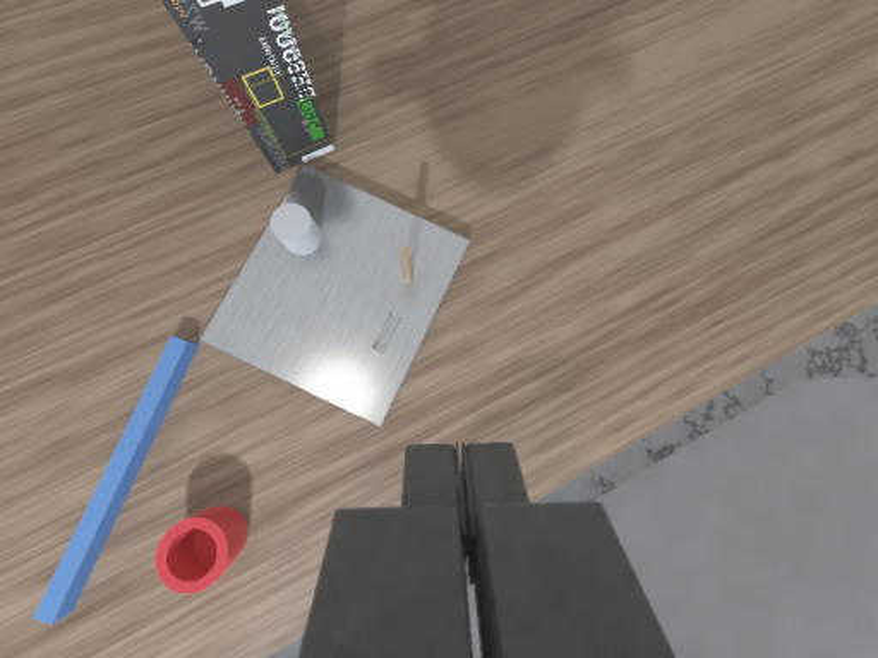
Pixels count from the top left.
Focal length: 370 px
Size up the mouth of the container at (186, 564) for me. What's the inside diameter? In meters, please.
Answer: 0.02 metres
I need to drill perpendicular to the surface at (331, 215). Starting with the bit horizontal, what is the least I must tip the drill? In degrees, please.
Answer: 90 deg
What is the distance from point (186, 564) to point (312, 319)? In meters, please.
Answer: 0.13 metres
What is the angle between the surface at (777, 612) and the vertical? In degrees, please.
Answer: 0 deg
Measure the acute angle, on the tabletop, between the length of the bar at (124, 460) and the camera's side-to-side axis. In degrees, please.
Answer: 71 deg
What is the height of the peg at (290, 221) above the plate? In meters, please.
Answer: 0.02 metres
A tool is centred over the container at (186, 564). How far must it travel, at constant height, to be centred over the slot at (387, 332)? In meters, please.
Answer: 0.13 metres
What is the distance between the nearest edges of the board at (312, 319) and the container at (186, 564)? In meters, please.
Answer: 0.07 metres
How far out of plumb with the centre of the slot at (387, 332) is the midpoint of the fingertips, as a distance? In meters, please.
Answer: 0.06 metres
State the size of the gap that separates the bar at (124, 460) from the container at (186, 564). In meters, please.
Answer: 0.04 metres
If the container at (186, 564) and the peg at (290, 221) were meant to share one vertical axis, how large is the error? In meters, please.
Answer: 0.16 metres
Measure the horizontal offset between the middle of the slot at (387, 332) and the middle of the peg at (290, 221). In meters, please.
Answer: 0.07 metres
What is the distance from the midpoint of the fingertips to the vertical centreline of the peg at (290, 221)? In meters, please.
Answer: 0.13 metres
